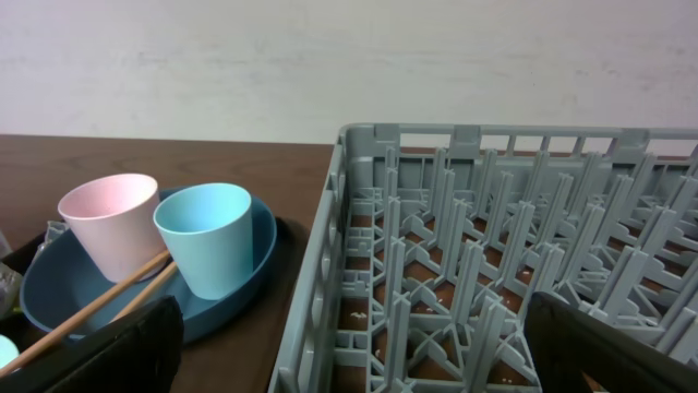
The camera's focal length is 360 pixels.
<question>If only the right half of the picture were blacked out, would the light blue cup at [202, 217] be mostly blacked out too?</question>
<answer>no</answer>
<question>If this photo were placed immediately to the left of another photo, would the light blue cup be closer to the join than to this photo's outer edge?</question>
<answer>no</answer>
